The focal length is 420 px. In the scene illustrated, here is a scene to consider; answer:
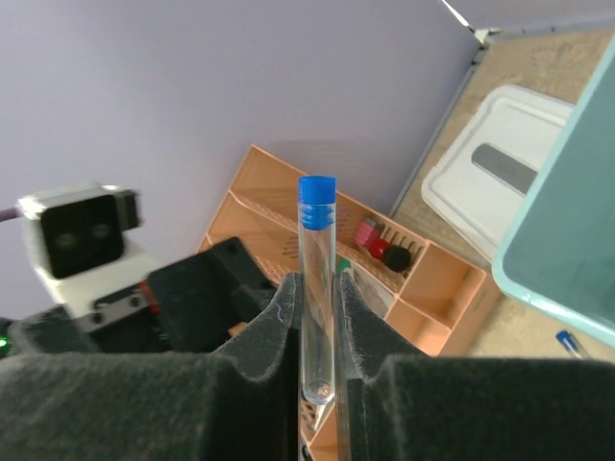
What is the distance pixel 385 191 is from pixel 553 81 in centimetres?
32.8

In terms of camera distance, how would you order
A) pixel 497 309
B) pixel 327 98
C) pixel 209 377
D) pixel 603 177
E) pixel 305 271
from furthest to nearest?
pixel 327 98, pixel 497 309, pixel 603 177, pixel 305 271, pixel 209 377

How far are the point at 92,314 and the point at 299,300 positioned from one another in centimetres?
14.5

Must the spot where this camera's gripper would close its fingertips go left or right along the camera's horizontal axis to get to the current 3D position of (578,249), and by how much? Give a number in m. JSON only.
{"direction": "right", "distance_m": 0.253}

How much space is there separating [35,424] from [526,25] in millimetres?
790

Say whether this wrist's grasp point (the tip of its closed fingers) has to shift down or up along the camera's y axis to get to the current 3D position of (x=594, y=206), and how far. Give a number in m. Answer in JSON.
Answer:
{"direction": "up", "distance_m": 0.040}

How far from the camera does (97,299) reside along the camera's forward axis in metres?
0.221

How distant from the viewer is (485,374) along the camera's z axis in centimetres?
3.3

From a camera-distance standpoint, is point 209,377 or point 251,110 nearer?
point 209,377

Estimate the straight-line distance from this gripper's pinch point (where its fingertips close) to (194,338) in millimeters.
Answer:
108

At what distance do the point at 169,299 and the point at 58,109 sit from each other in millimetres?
481

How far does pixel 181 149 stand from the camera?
64.7cm

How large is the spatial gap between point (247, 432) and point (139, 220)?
0.216 meters

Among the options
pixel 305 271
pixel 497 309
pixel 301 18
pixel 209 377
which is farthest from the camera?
pixel 301 18

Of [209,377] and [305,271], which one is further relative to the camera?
[305,271]

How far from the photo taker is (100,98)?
0.590 metres

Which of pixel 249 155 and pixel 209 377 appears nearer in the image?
pixel 209 377

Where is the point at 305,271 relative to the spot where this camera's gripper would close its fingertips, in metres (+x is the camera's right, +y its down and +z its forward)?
(-0.005, -0.004, -0.013)

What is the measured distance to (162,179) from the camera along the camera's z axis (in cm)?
65.1

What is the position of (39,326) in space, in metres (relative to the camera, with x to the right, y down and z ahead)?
(-0.116, 0.041, 0.183)

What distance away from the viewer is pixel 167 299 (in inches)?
8.95

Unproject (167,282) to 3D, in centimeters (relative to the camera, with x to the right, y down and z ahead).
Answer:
(-7.7, 2.9, 23.2)

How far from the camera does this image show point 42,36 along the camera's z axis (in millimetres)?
546

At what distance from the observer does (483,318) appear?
0.507 m

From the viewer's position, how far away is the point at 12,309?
23.82 inches

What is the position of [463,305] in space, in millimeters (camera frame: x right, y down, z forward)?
(206, 99, 540)

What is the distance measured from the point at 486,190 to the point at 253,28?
1.365ft
